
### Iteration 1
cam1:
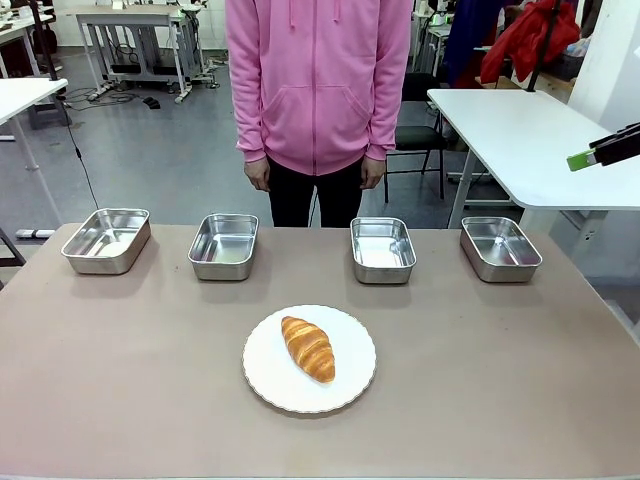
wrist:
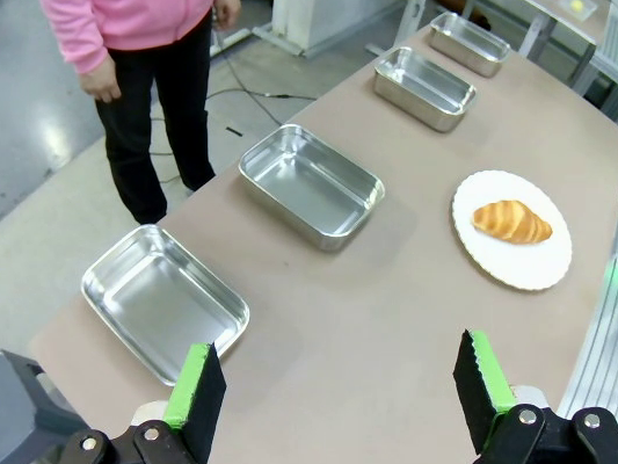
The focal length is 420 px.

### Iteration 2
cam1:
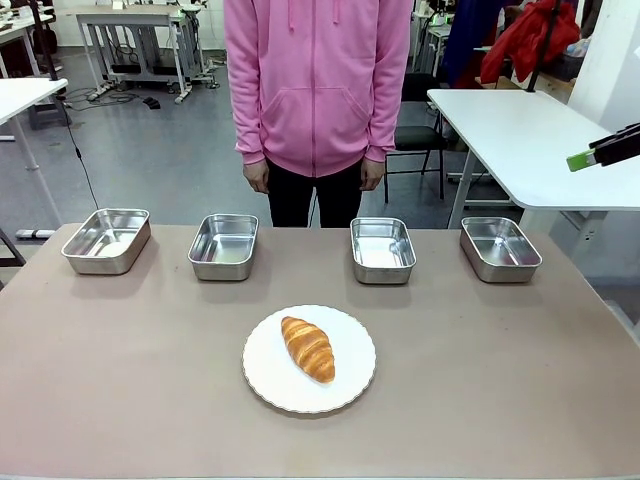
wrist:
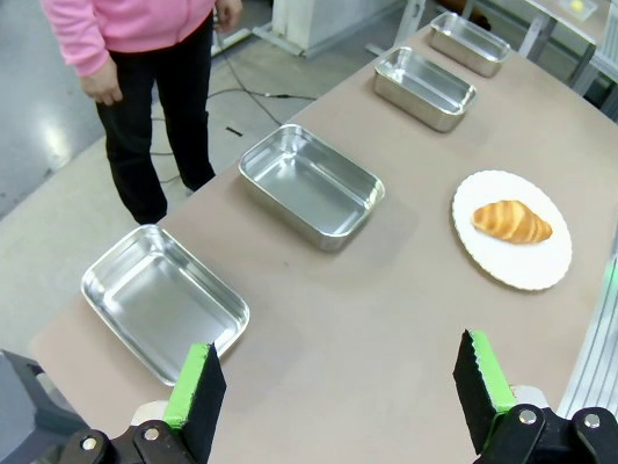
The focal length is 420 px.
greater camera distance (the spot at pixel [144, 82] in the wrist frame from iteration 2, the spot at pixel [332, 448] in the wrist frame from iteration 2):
spot at pixel [144, 82] in the wrist frame from iteration 2
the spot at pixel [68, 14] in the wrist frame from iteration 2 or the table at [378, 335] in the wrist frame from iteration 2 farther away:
spot at pixel [68, 14] in the wrist frame from iteration 2
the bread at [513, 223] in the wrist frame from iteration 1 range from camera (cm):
58.5
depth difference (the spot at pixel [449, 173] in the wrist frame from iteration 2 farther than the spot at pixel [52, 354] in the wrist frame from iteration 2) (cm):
24.4
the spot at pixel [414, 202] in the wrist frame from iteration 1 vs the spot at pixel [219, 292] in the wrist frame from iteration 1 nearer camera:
spot at pixel [219, 292] in the wrist frame from iteration 1
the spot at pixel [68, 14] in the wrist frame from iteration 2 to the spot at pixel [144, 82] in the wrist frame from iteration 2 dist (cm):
34.1
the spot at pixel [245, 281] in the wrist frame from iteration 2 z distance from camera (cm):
53.1
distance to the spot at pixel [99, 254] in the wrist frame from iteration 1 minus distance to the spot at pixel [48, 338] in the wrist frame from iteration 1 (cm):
106.9
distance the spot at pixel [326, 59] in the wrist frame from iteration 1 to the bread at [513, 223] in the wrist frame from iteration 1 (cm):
195.4
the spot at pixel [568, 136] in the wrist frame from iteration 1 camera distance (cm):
80.1
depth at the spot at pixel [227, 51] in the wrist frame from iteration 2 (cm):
223.0
